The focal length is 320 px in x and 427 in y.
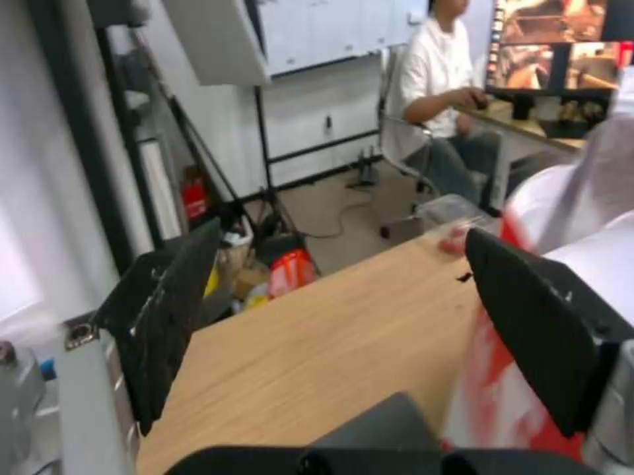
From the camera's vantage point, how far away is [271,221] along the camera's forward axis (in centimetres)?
244.3

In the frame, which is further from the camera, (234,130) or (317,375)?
(234,130)

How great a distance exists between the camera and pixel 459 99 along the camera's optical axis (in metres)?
1.491

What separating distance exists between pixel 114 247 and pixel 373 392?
0.542 metres

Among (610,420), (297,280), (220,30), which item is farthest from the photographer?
(297,280)

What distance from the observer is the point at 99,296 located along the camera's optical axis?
74.5 cm

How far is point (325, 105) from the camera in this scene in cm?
294.9

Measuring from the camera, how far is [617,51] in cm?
103.0

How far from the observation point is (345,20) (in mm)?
2581

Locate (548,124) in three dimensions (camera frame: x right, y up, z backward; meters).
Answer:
(0.894, 0.336, -1.228)

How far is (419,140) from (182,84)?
182.7cm

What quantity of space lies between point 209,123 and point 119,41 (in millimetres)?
730

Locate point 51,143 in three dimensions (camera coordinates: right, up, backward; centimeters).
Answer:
(-51.7, 14.3, -62.7)

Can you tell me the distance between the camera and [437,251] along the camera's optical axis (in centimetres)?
74.0

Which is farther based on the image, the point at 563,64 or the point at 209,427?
the point at 563,64

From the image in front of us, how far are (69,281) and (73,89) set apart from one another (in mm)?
272

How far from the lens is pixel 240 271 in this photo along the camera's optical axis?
1.952m

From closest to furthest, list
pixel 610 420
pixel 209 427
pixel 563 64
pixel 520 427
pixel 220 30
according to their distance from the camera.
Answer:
1. pixel 610 420
2. pixel 520 427
3. pixel 209 427
4. pixel 563 64
5. pixel 220 30

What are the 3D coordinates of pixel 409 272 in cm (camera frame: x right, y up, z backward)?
(20.1, -5.2, -69.6)

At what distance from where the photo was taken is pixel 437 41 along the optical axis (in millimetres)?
1800

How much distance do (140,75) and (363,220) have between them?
5.743 ft

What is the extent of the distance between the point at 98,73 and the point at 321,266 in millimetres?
1500

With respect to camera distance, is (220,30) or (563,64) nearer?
(563,64)
